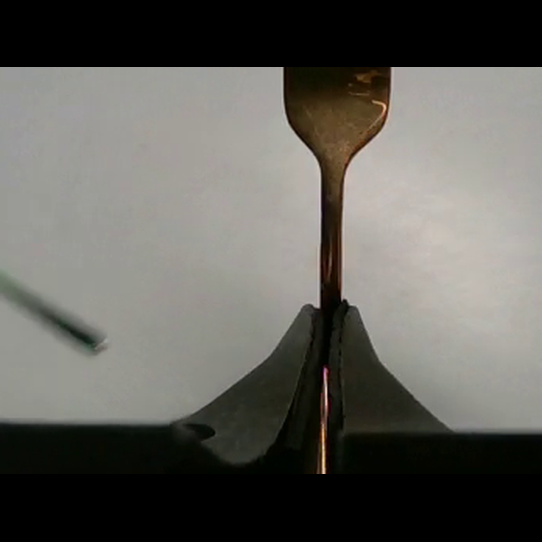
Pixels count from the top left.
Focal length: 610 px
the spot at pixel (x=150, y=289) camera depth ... 0.36 m.
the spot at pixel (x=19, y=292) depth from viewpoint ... 0.37 m.
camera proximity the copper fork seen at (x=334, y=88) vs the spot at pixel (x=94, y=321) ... The copper fork seen at (x=334, y=88).
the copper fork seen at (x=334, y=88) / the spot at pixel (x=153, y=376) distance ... 0.26 m.
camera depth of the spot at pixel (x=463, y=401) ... 0.33 m.
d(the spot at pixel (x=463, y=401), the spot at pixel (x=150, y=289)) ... 0.19 m.
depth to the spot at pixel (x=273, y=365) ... 0.11 m.
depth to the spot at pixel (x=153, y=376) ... 0.36 m.
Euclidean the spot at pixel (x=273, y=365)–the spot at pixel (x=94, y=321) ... 0.28 m.
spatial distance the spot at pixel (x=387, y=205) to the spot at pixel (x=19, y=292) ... 0.22 m.
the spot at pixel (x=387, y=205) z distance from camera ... 0.34 m.
